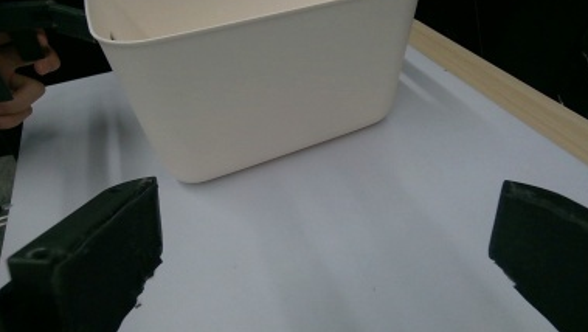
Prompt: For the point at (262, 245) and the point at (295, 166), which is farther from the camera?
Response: the point at (295, 166)

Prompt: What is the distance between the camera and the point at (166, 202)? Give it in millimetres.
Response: about 307 mm

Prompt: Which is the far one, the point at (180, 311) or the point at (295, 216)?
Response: the point at (295, 216)

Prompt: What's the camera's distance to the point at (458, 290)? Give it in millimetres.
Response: about 238 mm

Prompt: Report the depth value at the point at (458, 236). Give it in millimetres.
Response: about 267 mm

